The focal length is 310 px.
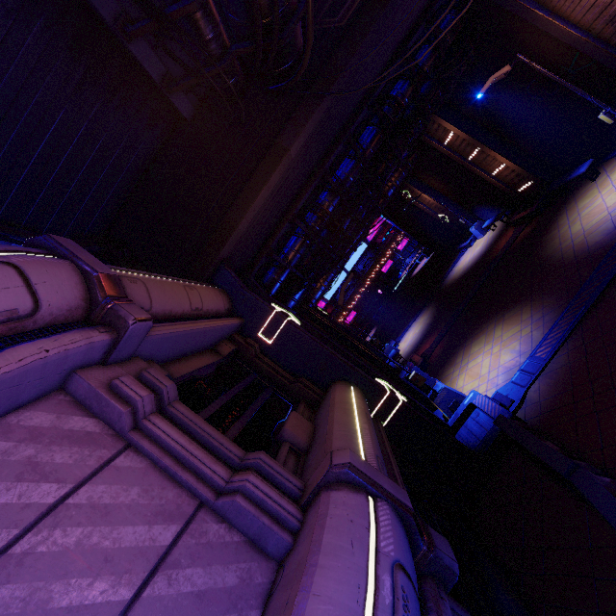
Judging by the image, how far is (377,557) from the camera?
2.71m

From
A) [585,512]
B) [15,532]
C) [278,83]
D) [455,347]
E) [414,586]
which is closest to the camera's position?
[15,532]

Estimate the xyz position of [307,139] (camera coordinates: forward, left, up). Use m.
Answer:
(8.93, 0.01, 4.90)

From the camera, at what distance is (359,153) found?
11625 millimetres

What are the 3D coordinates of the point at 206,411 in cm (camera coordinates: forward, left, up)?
(512, 169, -172)

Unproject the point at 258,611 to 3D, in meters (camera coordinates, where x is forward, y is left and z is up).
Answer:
(2.75, 0.44, -2.72)

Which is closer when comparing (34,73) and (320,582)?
(320,582)

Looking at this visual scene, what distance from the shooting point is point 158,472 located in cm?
324

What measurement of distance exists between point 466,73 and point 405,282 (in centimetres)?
3531

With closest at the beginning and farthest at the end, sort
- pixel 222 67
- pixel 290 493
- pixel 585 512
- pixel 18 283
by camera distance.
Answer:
pixel 18 283
pixel 290 493
pixel 585 512
pixel 222 67

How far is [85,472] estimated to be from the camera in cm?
290

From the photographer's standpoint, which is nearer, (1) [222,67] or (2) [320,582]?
(2) [320,582]

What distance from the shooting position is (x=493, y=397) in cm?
967

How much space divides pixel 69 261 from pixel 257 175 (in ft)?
18.6

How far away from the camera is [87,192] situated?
7902 mm

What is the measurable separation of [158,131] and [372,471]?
981cm

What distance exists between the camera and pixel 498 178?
1833 cm

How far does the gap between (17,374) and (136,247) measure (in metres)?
7.09

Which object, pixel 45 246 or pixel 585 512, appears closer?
pixel 45 246

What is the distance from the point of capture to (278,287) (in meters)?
12.6

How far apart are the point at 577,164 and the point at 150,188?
18.9m

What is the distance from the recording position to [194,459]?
3.44 metres

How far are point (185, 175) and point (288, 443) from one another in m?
7.72
